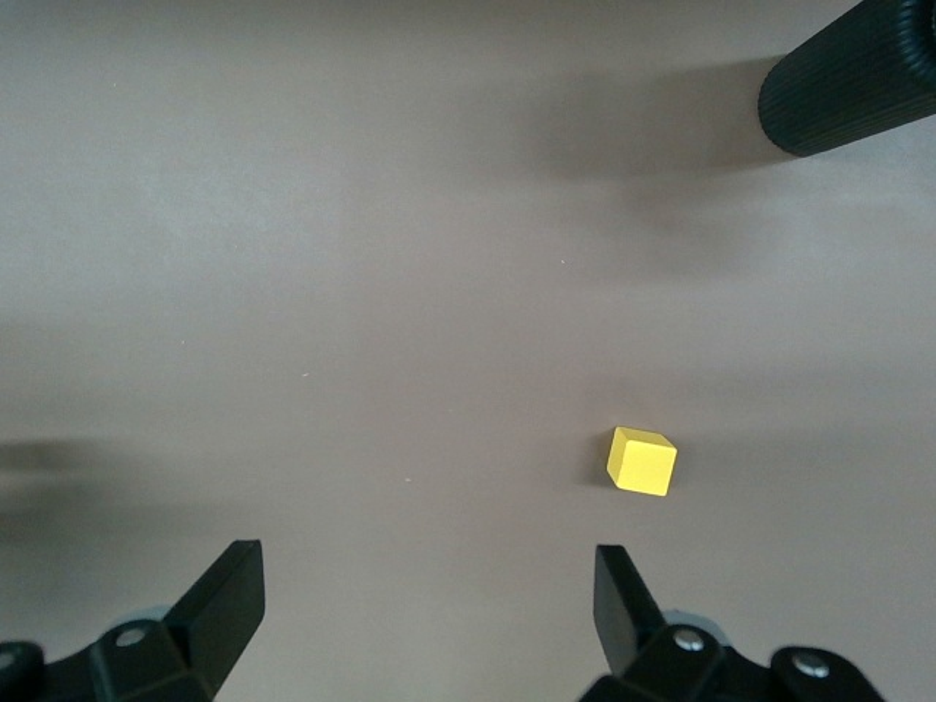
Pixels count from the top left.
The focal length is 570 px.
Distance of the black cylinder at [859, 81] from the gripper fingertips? That's about 17.4 inches.
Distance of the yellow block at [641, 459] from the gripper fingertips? That's about 16.2 inches.
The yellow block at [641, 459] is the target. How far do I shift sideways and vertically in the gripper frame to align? Shift 6.9 inches right and 3.3 inches down.
